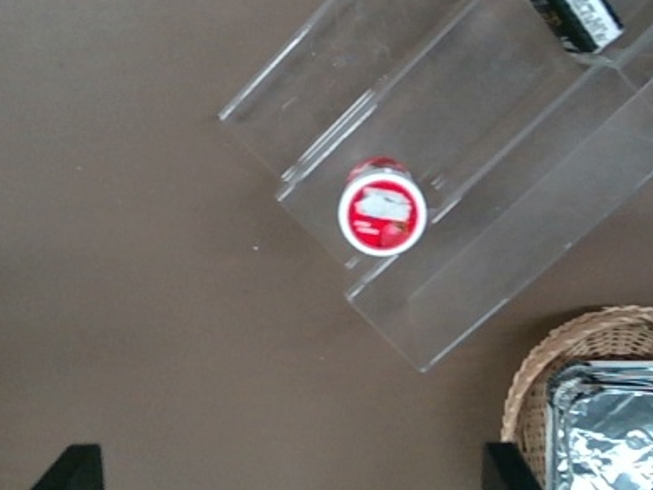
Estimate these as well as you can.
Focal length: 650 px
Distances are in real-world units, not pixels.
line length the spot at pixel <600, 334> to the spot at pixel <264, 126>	343 millimetres
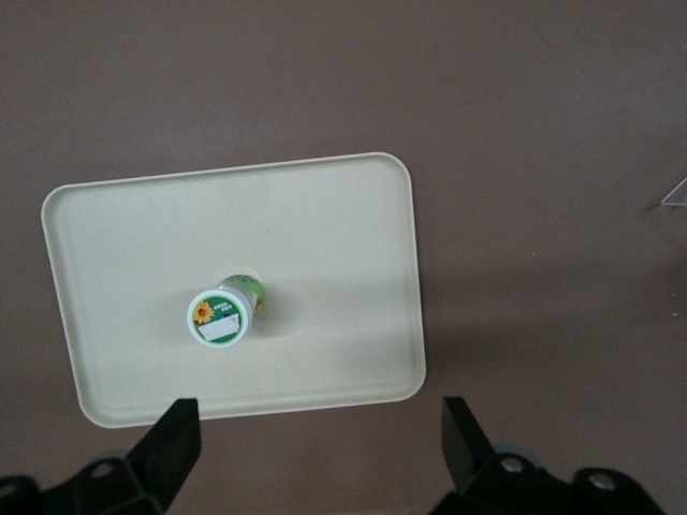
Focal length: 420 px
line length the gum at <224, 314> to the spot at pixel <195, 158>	180 millimetres
